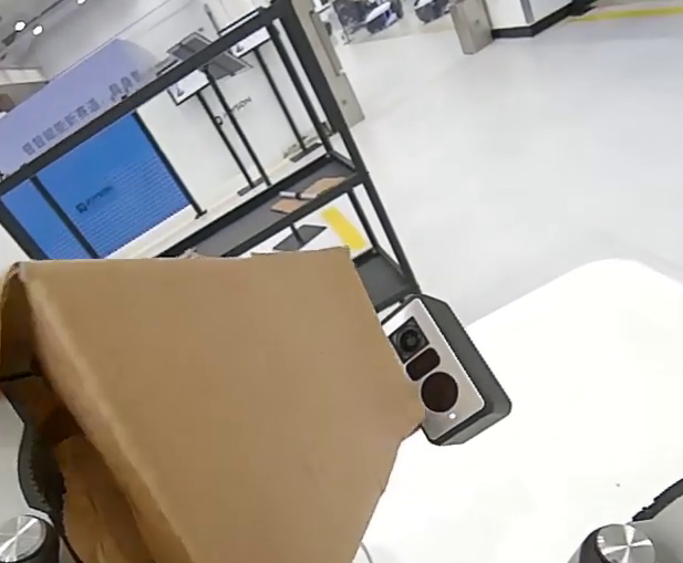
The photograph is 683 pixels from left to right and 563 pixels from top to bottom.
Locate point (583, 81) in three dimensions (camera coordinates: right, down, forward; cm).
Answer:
(126.7, -105.8, 299.0)

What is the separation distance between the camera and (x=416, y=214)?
262.7 centimetres

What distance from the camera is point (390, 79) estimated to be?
4.98 metres

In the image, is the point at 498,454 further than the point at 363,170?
No

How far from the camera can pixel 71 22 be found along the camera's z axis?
200.89 inches

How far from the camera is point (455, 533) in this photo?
0.42 metres

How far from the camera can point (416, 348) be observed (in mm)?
244

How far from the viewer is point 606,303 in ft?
1.85

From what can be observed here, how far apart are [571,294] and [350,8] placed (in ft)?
16.99

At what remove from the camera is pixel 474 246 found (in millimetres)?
2119

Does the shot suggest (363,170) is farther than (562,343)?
Yes

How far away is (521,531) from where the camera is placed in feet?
1.29

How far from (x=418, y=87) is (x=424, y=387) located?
177.68 inches

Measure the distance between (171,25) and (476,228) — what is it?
4.11 m

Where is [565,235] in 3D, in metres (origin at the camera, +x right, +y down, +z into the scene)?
(0.759, -0.159, 1.894)

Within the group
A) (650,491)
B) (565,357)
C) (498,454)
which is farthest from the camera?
(565,357)

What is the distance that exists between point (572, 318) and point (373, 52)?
15.905 feet

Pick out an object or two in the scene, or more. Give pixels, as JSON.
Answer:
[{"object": "carton", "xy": [220, 417]}]
